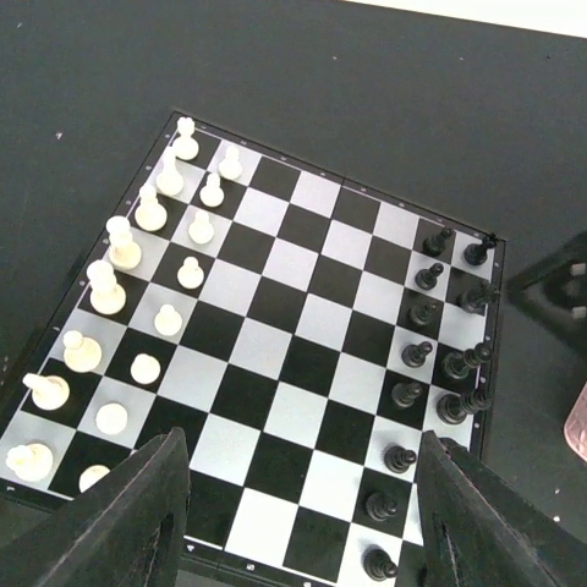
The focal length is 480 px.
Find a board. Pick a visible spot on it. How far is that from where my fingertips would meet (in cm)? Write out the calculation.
Where the fingertips would meet: at (305, 462), depth ~ 9.6 cm
Board: at (283, 366), depth ~ 29.5 cm
Forward = object depth - fingertip depth = 29.5 - 9.6 = 19.9 cm
Right of the fingertips ~ -1.2 cm
Down from the fingertips ~ 1.0 cm
Straight-line distance = sqrt(forward**2 + right**2 + down**2) = sqrt(19.9**2 + (-1.2)**2 + 1.0**2) = 20.0 cm
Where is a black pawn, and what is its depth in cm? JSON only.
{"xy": [413, 355], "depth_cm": 30.8}
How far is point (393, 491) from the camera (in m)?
0.280
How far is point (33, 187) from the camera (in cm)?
32.2
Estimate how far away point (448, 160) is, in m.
0.418
